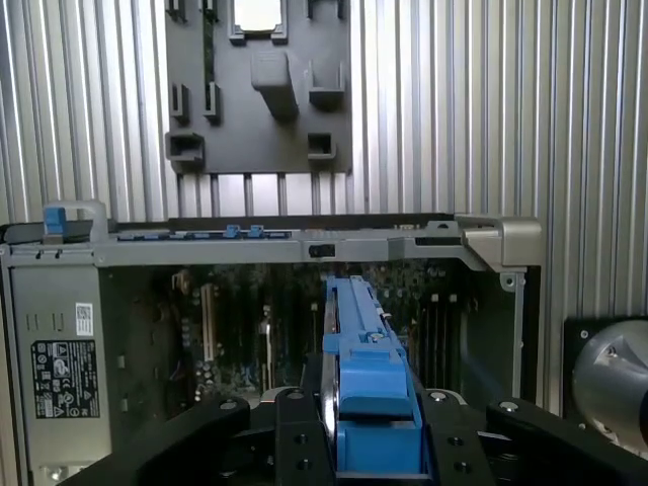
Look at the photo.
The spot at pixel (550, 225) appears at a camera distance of 47.1cm.
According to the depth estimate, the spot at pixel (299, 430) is 9.2cm from the camera.
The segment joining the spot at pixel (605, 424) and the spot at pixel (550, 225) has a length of 24.5cm.
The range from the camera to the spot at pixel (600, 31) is 45.5cm.
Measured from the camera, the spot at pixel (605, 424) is 46.9cm away.
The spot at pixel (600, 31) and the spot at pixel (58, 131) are 63.0cm apart.
